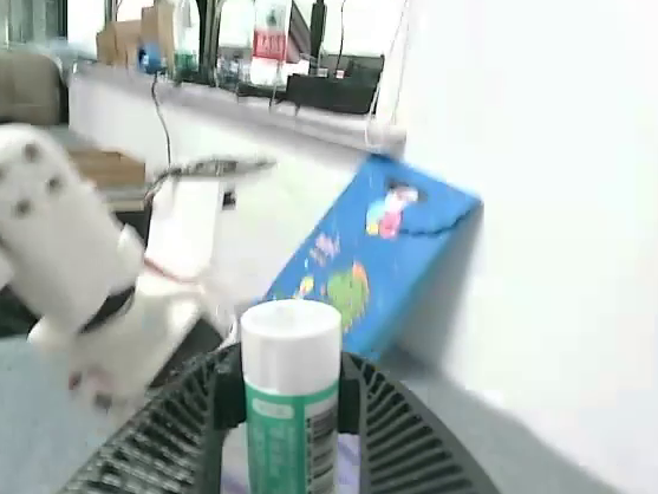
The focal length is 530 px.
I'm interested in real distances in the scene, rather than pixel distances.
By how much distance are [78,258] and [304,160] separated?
67.6 cm

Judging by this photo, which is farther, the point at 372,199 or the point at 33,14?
the point at 33,14

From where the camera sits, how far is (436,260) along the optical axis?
23.15 inches

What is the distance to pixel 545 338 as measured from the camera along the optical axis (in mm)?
541

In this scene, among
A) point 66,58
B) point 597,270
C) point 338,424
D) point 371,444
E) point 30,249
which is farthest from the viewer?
point 66,58

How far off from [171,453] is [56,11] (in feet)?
9.47

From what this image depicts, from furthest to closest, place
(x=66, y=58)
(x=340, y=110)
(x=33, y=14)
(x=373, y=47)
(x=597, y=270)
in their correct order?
(x=33, y=14), (x=66, y=58), (x=373, y=47), (x=340, y=110), (x=597, y=270)

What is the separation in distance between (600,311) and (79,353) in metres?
0.46

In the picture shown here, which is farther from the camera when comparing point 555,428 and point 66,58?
point 66,58

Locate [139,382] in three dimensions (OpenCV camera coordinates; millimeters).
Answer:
(-65, 47, 183)

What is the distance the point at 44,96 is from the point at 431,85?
195.4 cm

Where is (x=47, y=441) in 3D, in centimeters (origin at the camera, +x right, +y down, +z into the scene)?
(-24.3, 16.8, 45.7)

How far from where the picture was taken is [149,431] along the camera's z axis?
3.70 inches

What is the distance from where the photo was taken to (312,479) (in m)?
0.12

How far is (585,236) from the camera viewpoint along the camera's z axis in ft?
1.66

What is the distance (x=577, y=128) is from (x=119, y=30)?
1.46 metres

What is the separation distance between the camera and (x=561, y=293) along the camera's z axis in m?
0.53

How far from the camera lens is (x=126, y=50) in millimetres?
1542

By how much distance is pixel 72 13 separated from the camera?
2.46 m

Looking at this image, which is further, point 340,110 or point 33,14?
point 33,14

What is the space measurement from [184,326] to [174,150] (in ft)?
3.52

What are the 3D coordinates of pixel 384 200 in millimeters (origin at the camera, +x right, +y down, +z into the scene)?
(68, -57, 657)

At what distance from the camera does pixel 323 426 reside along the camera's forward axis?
0.11 m
